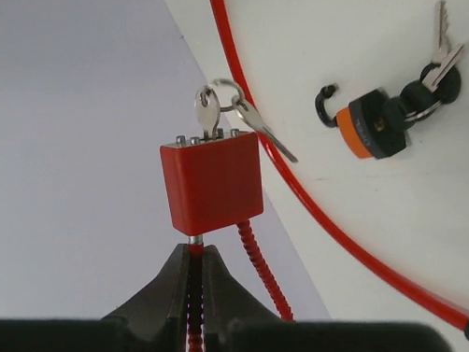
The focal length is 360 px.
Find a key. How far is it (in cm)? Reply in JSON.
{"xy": [206, 100], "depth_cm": 12.0}
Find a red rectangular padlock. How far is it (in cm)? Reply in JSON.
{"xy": [213, 180], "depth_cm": 12.1}
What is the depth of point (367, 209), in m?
0.342
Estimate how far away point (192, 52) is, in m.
0.551
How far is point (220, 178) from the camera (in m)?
0.122
